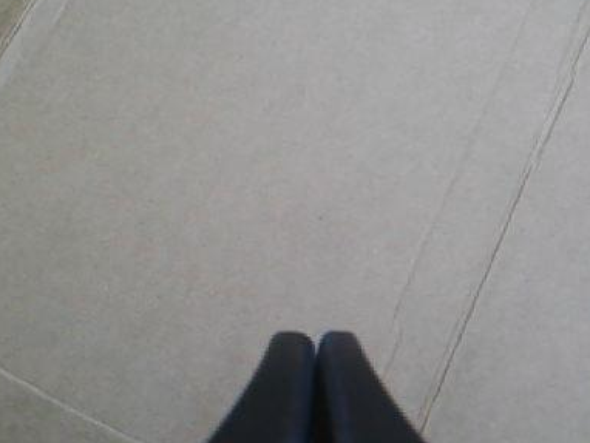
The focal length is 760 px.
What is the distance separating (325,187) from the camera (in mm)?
254

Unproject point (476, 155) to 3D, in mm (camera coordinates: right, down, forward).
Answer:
(60, -22, 251)

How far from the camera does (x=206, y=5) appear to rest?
0.899ft

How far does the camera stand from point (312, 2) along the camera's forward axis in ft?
0.89

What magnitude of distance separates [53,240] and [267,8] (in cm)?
11.0

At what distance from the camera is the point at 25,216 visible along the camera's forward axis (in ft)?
0.86

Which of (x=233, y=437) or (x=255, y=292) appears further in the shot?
(x=255, y=292)

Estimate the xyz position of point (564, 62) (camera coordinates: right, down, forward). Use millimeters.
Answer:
(91, -54, 256)

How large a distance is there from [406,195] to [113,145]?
102 mm

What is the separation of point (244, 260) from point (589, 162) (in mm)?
116

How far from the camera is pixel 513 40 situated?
0.26 m

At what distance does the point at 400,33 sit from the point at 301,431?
200 millimetres

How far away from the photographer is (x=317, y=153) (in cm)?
25.7

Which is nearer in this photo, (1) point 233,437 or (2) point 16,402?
(1) point 233,437

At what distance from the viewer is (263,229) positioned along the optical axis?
0.829ft

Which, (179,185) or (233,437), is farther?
(179,185)

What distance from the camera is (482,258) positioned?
0.24m

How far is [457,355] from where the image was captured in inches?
9.35

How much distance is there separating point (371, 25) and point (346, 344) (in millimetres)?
177

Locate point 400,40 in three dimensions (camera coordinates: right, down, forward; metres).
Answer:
(0.037, -0.063, 0.264)
